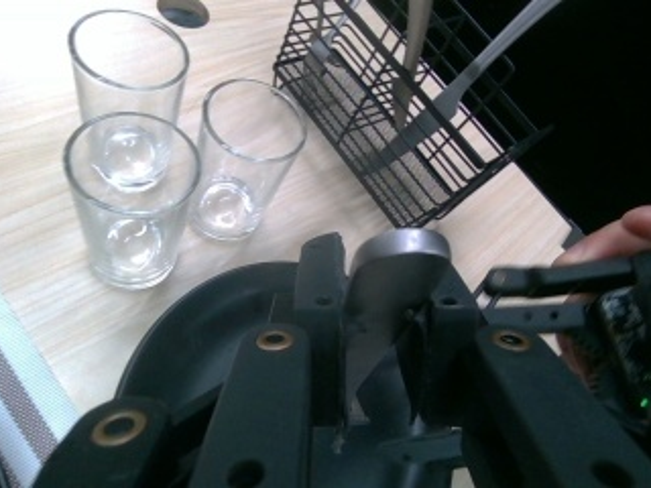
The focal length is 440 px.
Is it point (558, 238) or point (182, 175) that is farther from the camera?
point (558, 238)

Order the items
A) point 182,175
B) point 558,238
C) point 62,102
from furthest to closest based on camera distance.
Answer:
point 558,238 → point 62,102 → point 182,175

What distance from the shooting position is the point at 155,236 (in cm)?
23.8

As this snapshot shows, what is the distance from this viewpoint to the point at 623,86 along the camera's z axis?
664mm

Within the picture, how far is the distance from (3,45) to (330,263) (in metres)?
0.39

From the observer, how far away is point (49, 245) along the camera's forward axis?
0.954ft

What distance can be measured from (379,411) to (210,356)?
0.12 m

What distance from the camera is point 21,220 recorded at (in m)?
0.29

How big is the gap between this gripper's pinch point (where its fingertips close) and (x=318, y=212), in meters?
0.27

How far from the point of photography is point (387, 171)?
1.425 feet

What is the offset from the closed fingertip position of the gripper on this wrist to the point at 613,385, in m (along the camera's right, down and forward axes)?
(0.098, 0.045, 0.050)

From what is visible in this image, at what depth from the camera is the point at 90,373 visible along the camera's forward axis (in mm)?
267

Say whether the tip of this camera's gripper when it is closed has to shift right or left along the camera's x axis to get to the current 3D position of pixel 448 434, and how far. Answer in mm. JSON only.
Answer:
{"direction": "right", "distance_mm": 39}

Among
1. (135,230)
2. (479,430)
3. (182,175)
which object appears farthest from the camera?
(182,175)

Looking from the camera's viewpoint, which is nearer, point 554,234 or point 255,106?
point 255,106

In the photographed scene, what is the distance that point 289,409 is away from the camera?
0.188 feet

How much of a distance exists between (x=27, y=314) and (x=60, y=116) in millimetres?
156

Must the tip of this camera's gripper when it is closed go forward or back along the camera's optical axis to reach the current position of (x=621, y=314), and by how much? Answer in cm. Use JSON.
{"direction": "forward", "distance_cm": 4.8}

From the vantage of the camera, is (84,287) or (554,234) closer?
(84,287)

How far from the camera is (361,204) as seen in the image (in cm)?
40.8

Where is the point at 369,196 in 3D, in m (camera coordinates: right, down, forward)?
(0.041, -0.045, 0.416)

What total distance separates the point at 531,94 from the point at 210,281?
72.0 cm

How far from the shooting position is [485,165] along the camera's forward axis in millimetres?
309

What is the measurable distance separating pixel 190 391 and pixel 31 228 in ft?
0.50

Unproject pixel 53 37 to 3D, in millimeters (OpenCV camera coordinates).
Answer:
(-226, -172, 364)

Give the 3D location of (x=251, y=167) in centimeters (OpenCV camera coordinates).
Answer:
(-4.2, -4.4, 25.3)

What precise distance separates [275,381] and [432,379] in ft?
0.10
